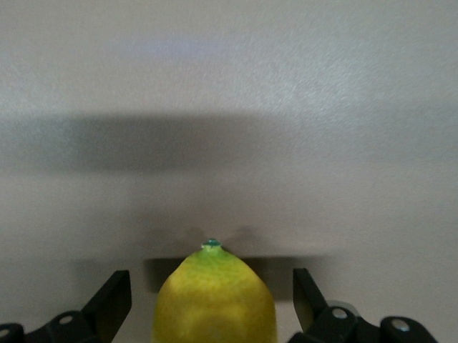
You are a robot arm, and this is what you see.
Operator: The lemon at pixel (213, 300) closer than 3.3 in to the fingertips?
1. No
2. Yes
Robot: 2
